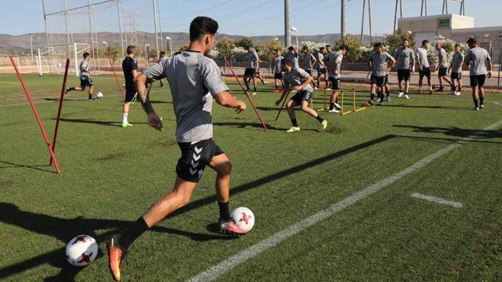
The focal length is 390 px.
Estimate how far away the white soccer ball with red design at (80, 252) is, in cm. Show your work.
Opposite edges: (65, 250), (98, 250)
Real size ≈ 29.1 cm
Apparent size = 98 - 65 = 33 px
Depth = focal length * real size / apparent size = 390 * 29.1 / 33 = 343.9 cm
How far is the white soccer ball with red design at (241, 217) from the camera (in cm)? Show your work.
Opposite edges: (234, 209), (250, 230)
Real size ≈ 27.3 cm
Apparent size = sqrt((250 - 234)^2 + (230 - 209)^2) = 26 px
Depth = focal length * real size / apparent size = 390 * 27.3 / 26 = 409.5 cm
